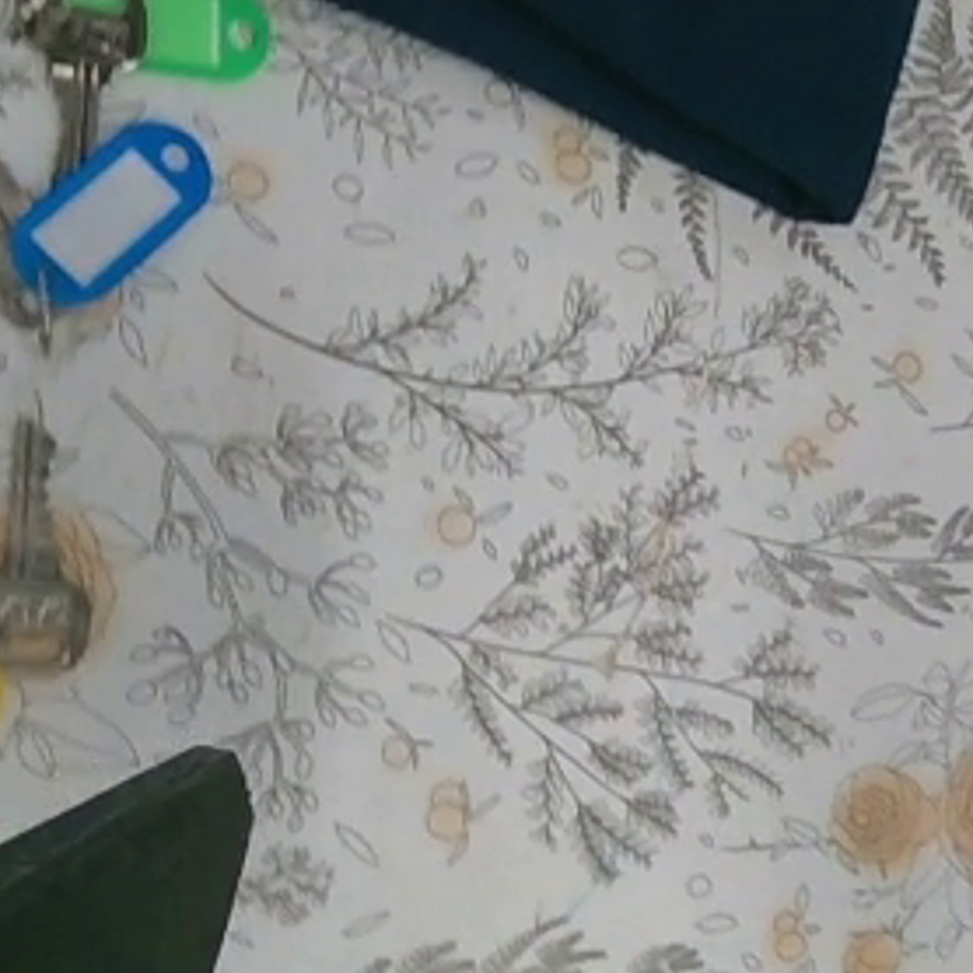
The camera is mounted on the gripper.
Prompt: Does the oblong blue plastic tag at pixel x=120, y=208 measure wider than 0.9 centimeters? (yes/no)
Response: Yes.

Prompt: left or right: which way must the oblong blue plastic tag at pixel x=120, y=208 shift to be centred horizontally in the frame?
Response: Right.

